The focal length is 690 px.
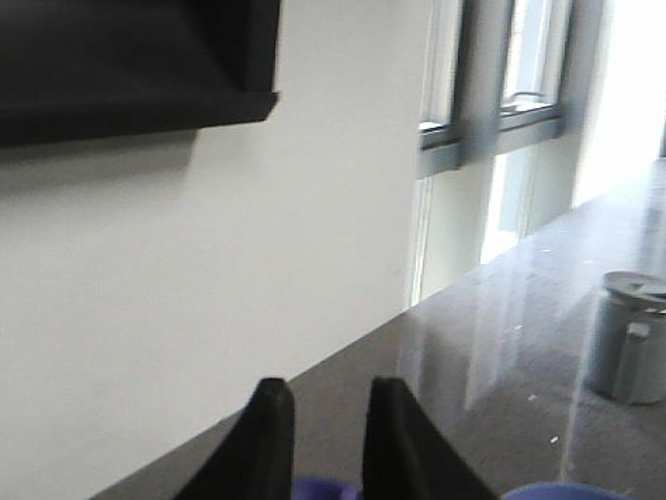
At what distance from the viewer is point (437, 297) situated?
97.6 centimetres

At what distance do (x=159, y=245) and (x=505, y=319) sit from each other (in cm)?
55.0

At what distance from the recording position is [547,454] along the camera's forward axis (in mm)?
657

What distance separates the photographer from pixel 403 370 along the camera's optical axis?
0.777 metres

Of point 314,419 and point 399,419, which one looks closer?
point 399,419

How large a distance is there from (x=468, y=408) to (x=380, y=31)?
39.6 centimetres

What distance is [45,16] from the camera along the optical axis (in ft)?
1.189

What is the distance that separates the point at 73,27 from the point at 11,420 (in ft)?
0.835

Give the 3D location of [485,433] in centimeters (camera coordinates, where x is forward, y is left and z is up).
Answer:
(68.0, -14.8, -17.8)

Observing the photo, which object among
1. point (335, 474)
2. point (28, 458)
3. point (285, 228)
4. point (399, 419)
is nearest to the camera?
point (399, 419)

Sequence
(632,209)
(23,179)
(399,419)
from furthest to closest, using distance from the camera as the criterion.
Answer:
(632,209) → (23,179) → (399,419)

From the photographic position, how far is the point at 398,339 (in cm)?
84.4

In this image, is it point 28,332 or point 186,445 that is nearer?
point 28,332

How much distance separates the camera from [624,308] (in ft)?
2.405

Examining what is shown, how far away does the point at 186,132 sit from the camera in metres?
0.516

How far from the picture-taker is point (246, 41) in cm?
45.0

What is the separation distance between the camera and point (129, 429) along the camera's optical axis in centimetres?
55.1

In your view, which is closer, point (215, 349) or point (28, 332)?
point (28, 332)

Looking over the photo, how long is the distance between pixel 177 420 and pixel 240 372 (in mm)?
78

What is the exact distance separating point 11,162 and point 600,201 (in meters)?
1.442

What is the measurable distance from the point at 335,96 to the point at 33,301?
0.342 metres

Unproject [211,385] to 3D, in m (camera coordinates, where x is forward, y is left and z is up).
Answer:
(0.621, 0.108, -0.120)

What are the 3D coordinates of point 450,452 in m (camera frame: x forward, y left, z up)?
(0.089, -0.015, -0.026)
